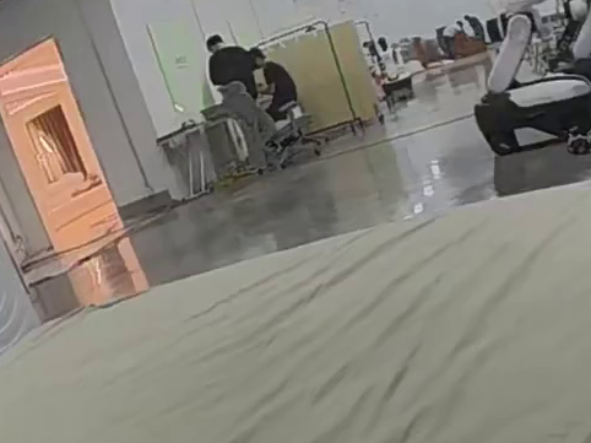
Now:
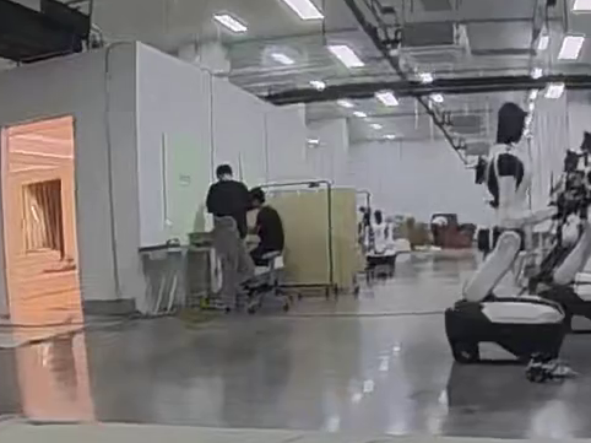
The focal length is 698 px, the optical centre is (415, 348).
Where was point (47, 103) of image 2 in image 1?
[23, 35]
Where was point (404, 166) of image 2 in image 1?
out of view
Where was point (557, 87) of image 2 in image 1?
out of view
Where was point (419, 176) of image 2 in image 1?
out of view
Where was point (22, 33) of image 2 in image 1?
out of view
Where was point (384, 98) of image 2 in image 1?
out of view
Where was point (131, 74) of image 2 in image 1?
out of view
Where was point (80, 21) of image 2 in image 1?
out of view
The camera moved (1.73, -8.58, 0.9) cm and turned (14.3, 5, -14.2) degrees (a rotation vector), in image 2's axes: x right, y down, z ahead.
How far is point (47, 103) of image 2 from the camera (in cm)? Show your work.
In image 1: (23, 35)
Lens distortion: too large to triangulate
Estimated depth: about 713.2 cm
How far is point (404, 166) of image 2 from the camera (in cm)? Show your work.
In image 1: out of view, so can't triangulate
Estimated depth: about 794.2 cm
